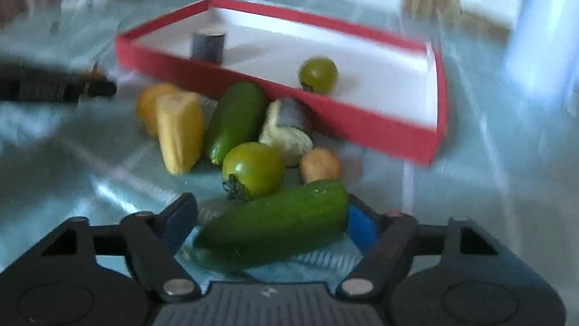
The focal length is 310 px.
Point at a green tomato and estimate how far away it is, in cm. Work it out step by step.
Pixel: (253, 171)
Opposite edges: (242, 186), (271, 147)
Apparent span = √((271 - 242)² + (186 - 147)²) = 49 px
True span ≈ 2.7 cm
Depth = focal length × true span / apparent span = 310 × 2.7 / 49 = 17.1 cm
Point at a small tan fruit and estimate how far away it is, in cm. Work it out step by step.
Pixel: (320, 167)
Opposite edges: (299, 166), (341, 162)
Apparent span = √((341 - 299)² + (166 - 162)²) = 42 px
True span ≈ 2.5 cm
Depth = focal length × true span / apparent span = 310 × 2.5 / 42 = 18.5 cm
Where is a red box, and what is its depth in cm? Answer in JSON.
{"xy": [359, 120], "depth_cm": 20.6}
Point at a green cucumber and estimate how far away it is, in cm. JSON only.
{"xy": [277, 230], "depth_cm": 11.8}
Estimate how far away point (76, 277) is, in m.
0.052
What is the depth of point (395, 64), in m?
0.333
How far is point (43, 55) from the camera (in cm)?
33.0
